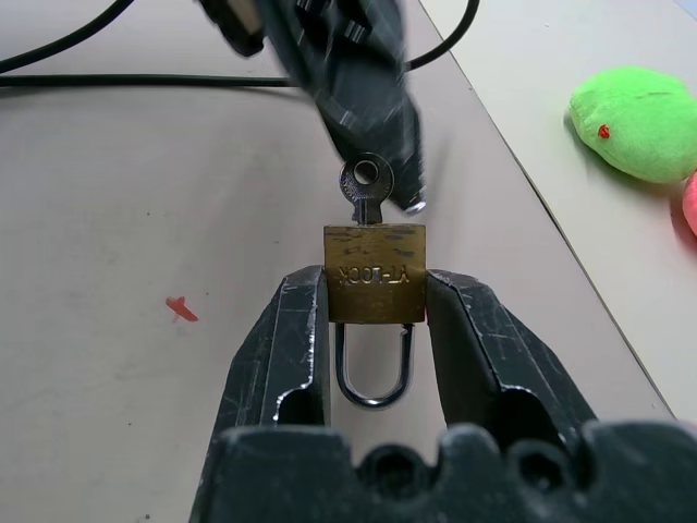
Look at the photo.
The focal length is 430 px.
* **viewer distance to the brass padlock located at 373,284:** 11 centimetres
* **range delta point 29,61 minus the small silvery key located at 364,187:** 12 centimetres
* **point 488,381 depth value:** 6 centimetres
* **camera-nearest of point 25,387 and point 463,193:** Point 25,387
